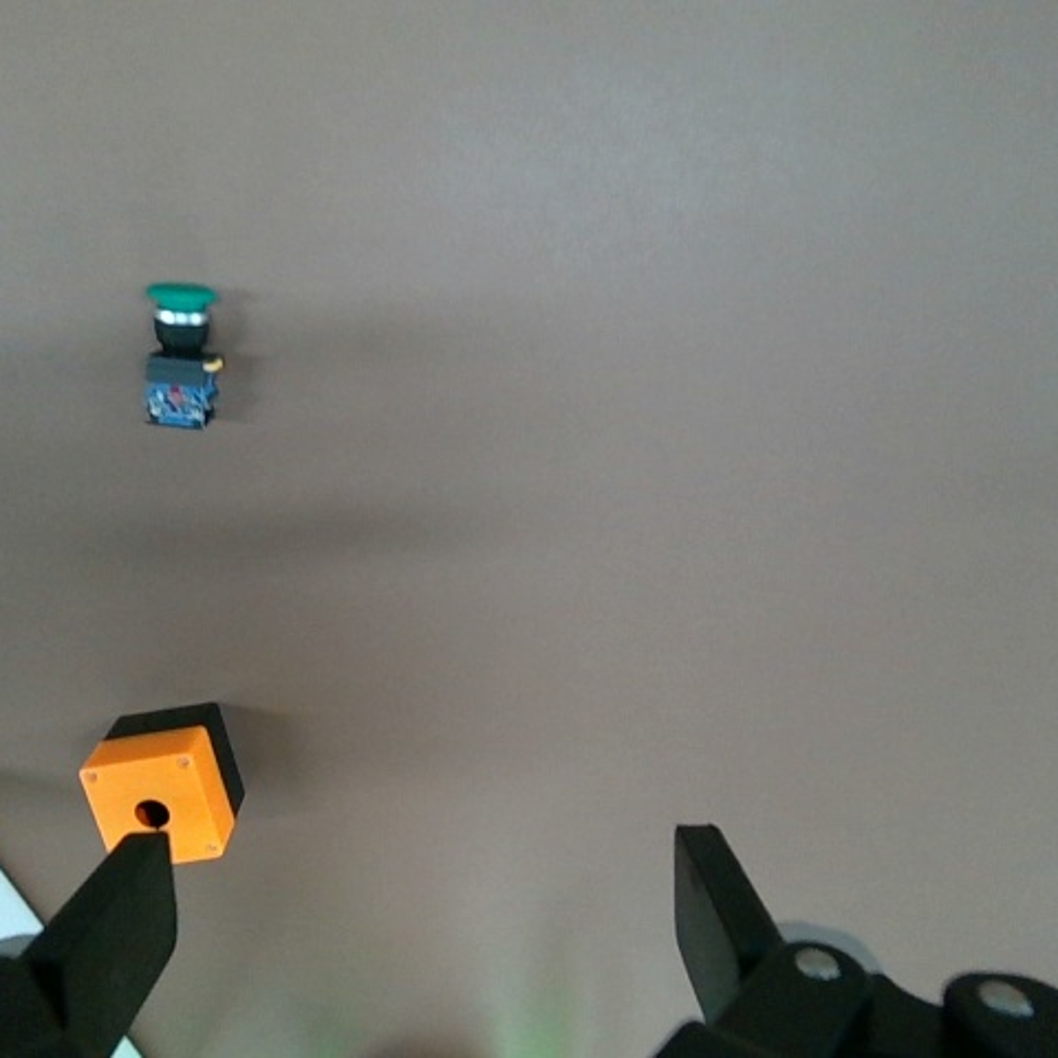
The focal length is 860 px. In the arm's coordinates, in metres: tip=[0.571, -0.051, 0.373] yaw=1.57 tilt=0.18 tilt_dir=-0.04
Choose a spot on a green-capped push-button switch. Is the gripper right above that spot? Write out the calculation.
Green-capped push-button switch: pixel (179, 355)
Where the gripper would land: (460, 448)
Error right in the picture ≈ -0.158 m
Error up in the picture ≈ 0.061 m
Picture right, in the arm's axes = (cos(yaw), sin(yaw)) = (cos(1.57), sin(1.57)) = (0.001, 1.000)
Picture up, in the arm's axes = (-sin(yaw), cos(yaw)) = (-1.000, 0.001)
Move = error right × picture right + error up × picture up = -0.158 × (0.001, 1.000) + 0.061 × (-1.000, 0.001) = (-0.061, -0.158) m
New position = tip + move = (0.571, -0.051) + (-0.061, -0.158) = (0.510, -0.209) m
Distance to move = √((-0.061)² + (-0.158)²) = 0.169 m
Lined up (within 0.02 m)? 0.169 ≥ 0.02, so no
